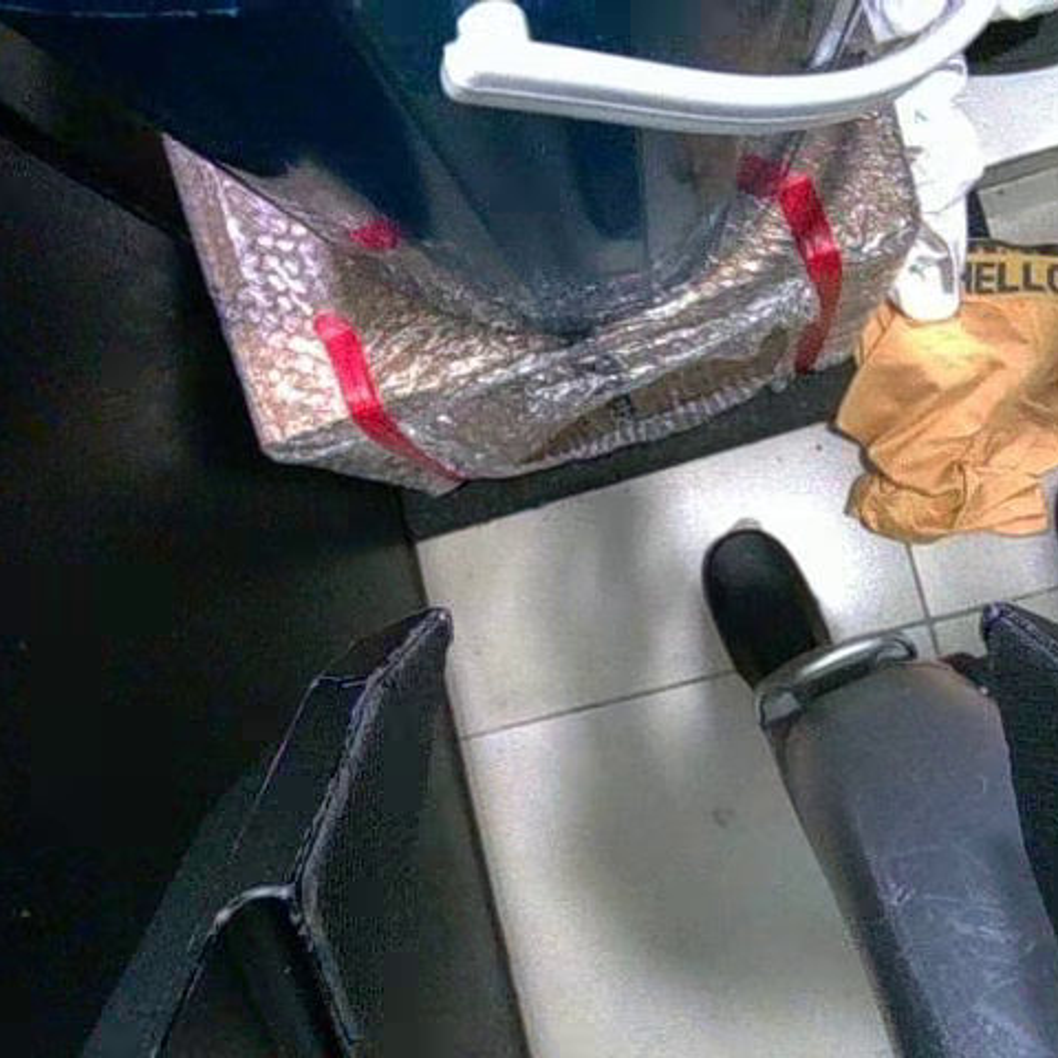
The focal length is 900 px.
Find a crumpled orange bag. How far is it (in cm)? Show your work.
Location: (981, 386)
Opposite edges: (934, 539), (1011, 245)
Size in the image = √((1011 - 934)² + (539 - 245)²) = 304 px
Physical size ≈ 20.0 cm
Distance from the camera = focal length · physical size / size in the image = 900 · 20.0 / 304 = 59.2 cm
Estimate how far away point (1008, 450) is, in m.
0.628
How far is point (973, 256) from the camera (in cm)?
58.4
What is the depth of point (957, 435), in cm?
59.3
